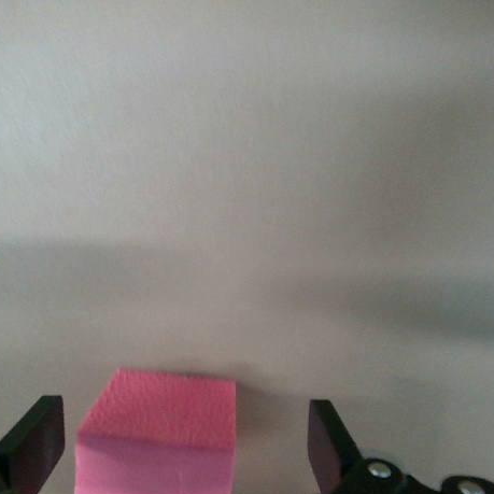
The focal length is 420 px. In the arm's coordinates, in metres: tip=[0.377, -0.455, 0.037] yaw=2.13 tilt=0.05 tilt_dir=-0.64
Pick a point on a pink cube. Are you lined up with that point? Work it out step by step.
Pink cube: at (158, 447)
Spot straight below the gripper: (187, 420)
Error right in the image: about -0.009 m
Error up in the image: about -0.003 m
Image right, in the arm's axes = (cos(yaw), sin(yaw)) = (cos(2.13), sin(2.13)) = (-0.531, 0.848)
Image up, in the arm's axes = (-sin(yaw), cos(yaw)) = (-0.848, -0.531)
Move = error right * image right + error up * image up = -0.009 * (-0.531, 0.848) + (-0.003) * (-0.848, -0.531) = (0.007, -0.006) m
New position = tip + move = (0.377, -0.455) + (0.007, -0.006) = (0.384, -0.461) m
Distance to move = sqrt(0.007^2 + (-0.006)^2) = 0.009 m
Lined up (within 0.02 m)? 0.009 < 0.02, so yes
